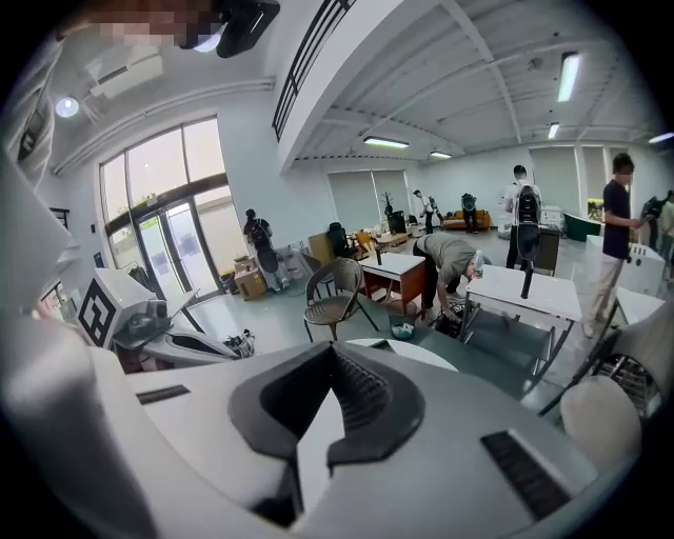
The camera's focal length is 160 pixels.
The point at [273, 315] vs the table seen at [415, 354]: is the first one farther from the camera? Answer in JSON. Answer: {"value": true}
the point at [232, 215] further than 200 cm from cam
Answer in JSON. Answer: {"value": true}
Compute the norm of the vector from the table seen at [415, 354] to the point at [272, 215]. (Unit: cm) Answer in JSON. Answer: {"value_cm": 383.0}
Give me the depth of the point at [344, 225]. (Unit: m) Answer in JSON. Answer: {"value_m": 4.495}
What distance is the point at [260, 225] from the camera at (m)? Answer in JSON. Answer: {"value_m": 2.535}
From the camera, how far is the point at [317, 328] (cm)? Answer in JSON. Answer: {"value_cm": 168.6}
